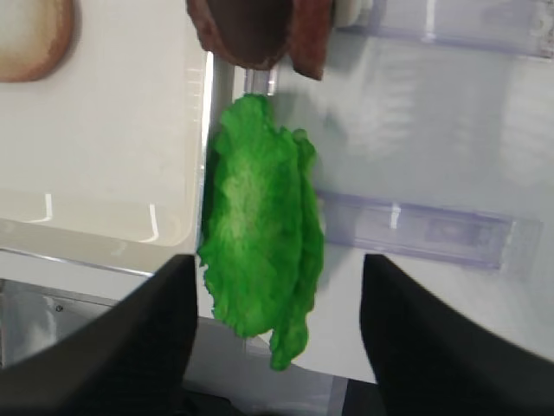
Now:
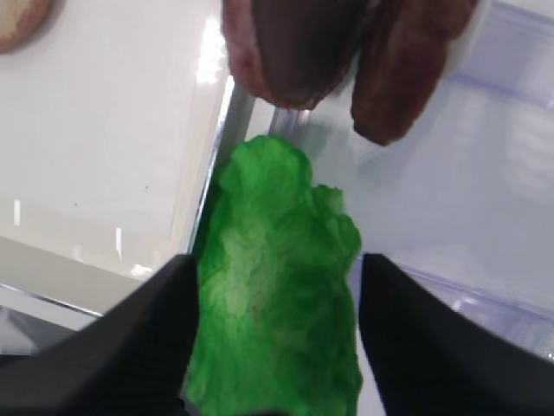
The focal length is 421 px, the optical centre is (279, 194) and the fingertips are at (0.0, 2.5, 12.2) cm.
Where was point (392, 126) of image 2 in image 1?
[312, 55]
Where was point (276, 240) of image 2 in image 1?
[257, 166]
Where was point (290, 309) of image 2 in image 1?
[273, 211]
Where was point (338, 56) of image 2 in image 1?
[282, 28]
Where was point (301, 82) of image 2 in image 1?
[254, 44]
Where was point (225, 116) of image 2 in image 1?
[210, 91]
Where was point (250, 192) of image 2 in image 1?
[236, 142]
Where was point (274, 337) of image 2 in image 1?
[265, 236]
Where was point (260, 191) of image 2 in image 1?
[242, 138]
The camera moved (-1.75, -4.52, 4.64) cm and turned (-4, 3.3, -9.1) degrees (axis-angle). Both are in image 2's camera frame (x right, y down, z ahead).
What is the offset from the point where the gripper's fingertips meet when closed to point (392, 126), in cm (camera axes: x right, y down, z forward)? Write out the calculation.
Match in image 1: (312, 55)
Lens distortion: small
Corrected for the turn = (312, 55) rotated by (4, -3.3, 9.1) degrees = (313, 28)
Disparity in y = 28 − 126 = -98 px
Pixels from centre = 28 − 194 = -166 px
Depth = (focal length × move down − pixels from centre × move ahead) ÷ disparity = (421 × (-4.52) − (-166) × 4.64) ÷ (-98) = (-1902.92 − (-770.24)) ÷ (-98) = -1132.68 ÷ (-98) = 11.6 cm
Right of the camera = (x − centre x) × depth ÷ focal length = (392 − 279) × 11.6 ÷ 421 = 3.1 cm
Down from the camera = (y − centre y) × depth ÷ focal length = (126 − 194) × 11.6 ÷ 421 = -1.9 cm
Offset = (right, down, depth) − fingertips = (3.1, -1.9, 11.6) − (0.0, 2.5, 12.2) = (3.1, -4.4, -0.6) cm
Would closing now pinch that exact spot? no
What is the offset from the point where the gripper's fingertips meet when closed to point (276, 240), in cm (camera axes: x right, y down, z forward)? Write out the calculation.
Match in image 1: (257, 166)
Lens distortion: small
Corrected for the turn = (257, 166) rotated by (4, -3.3, 9.1) degrees = (240, 131)
Disparity in y = 131 − 240 = -109 px
Pixels from centre = 131 − 194 = -63 px
Depth = (focal length × move down − pixels from centre × move ahead) ÷ disparity = (421 × (-4.52) − (-63) × 4.64) ÷ (-109) = (-1902.92 − (-292.32)) ÷ (-109) = -1610.6 ÷ (-109) = 14.8 cm
Right of the camera = (x − centre x) × depth ÷ focal length = (276 − 279) × 14.8 ÷ 421 = -0.1 cm
Down from the camera = (y − centre y) × depth ÷ focal length = (240 − 194) × 14.8 ÷ 421 = 1.6 cm
Offset = (right, down, depth) − fingertips = (-0.1, 1.6, 14.8) − (0.0, 2.5, 12.2) = (-0.1, -0.9, 2.6) cm
Would closing now pinch that exact spot? no
